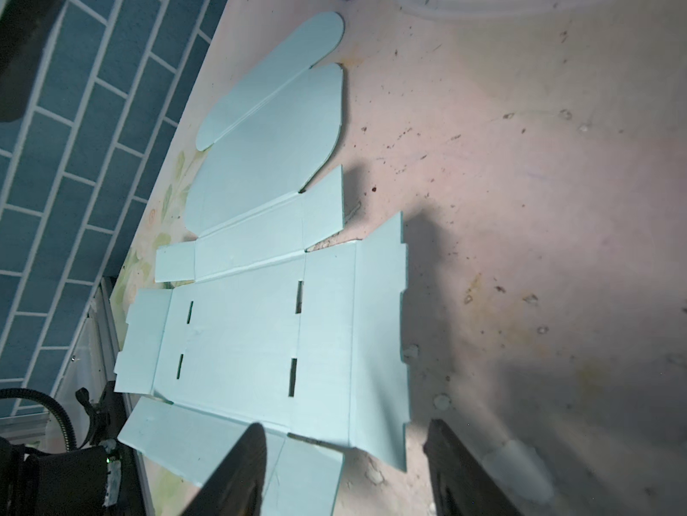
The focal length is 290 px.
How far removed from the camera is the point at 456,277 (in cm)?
13.0

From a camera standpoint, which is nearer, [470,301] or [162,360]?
[470,301]

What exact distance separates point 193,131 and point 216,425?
12.63 inches

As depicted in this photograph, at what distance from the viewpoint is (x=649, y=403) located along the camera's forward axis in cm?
8.7

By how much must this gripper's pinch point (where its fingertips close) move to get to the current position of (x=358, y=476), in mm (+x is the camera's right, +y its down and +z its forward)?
(9, 45, 45)

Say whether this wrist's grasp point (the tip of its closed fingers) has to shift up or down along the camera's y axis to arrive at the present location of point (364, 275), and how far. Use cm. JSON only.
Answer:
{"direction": "up", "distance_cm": 4.5}

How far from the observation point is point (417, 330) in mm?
135

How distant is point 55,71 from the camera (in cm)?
36.1

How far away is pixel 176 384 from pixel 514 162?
0.28m

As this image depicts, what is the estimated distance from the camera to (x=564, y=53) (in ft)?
0.41

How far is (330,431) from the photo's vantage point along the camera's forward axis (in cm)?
14.4

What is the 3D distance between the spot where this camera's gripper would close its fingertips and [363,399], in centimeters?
4.5

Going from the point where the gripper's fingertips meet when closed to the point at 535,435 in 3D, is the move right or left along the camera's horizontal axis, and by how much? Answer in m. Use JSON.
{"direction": "right", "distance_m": 0.069}

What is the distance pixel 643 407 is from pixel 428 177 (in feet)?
0.37

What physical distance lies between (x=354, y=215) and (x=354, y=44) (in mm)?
121

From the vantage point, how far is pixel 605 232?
0.10m

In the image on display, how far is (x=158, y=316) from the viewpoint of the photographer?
0.30m

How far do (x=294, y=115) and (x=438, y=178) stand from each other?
140 millimetres

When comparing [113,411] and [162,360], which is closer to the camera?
[162,360]

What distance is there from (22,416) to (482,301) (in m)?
0.77

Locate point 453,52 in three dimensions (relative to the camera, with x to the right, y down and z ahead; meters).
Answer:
(0.058, -0.101, 0.157)

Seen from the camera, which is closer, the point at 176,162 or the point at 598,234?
the point at 598,234

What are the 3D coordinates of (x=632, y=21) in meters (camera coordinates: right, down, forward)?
(0.108, -0.083, 0.112)

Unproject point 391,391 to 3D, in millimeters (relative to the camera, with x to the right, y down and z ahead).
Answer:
(20, 53, 121)

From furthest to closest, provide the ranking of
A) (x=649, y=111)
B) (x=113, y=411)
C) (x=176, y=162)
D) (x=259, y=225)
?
1. (x=176, y=162)
2. (x=113, y=411)
3. (x=259, y=225)
4. (x=649, y=111)

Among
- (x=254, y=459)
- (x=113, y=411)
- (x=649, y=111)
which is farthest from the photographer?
(x=113, y=411)

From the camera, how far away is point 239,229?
0.25m
